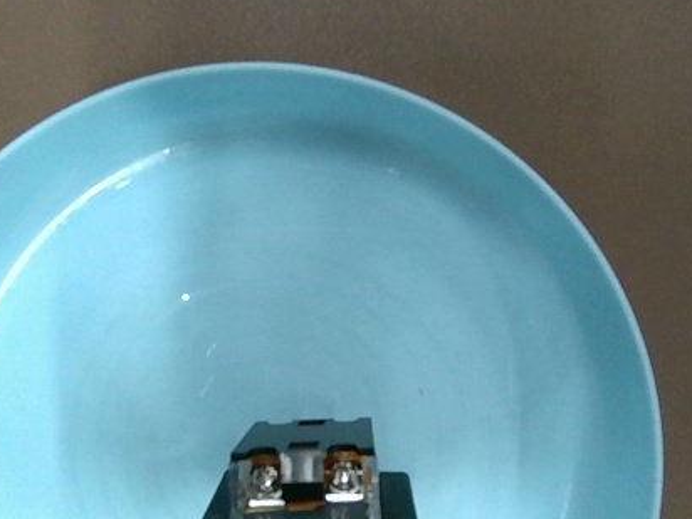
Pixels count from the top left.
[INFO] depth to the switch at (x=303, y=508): 11.9 centimeters
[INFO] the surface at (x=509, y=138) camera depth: 17.0 centimeters
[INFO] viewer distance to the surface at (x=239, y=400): 16.4 centimeters
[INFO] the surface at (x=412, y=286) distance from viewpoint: 16.3 centimeters
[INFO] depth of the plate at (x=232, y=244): 16.3 centimeters
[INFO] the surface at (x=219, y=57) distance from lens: 17.1 centimeters
